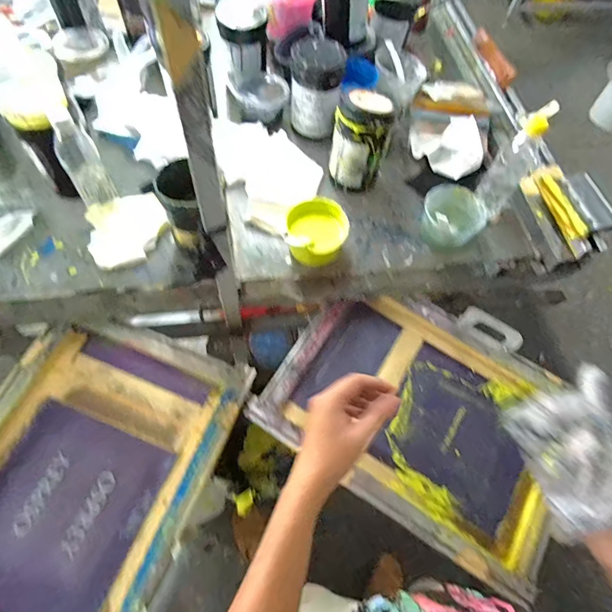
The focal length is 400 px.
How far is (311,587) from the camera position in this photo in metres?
0.795

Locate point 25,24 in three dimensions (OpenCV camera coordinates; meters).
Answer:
(-0.741, -0.746, 1.052)

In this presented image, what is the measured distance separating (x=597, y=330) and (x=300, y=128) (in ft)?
5.359

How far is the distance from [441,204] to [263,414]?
1.755 feet

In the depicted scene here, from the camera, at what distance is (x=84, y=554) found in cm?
64.2

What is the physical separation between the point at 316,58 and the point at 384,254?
420mm

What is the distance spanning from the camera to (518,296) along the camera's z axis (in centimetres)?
86.8

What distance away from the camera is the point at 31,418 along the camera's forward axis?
71.9 centimetres

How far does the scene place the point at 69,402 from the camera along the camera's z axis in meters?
0.731

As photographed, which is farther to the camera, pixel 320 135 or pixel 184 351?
pixel 320 135

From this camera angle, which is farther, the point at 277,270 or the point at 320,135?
the point at 320,135

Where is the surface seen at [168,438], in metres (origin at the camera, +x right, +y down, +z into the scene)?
(-0.249, 0.240, 0.719)

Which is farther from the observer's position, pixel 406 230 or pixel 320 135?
pixel 320 135

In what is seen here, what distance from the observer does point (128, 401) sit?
0.737 m

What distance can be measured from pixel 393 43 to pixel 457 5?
0.486m

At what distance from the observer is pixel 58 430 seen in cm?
71.1

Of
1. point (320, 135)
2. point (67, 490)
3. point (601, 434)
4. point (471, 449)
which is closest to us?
point (601, 434)

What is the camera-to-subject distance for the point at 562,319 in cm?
178.9

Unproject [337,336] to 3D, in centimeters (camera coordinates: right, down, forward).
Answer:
(6.5, 6.2, 81.6)

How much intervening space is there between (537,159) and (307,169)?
538mm

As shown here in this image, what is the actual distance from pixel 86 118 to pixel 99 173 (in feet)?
0.873

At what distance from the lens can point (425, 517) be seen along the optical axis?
683 millimetres

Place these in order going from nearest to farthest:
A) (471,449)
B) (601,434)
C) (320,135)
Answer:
(601,434) → (471,449) → (320,135)
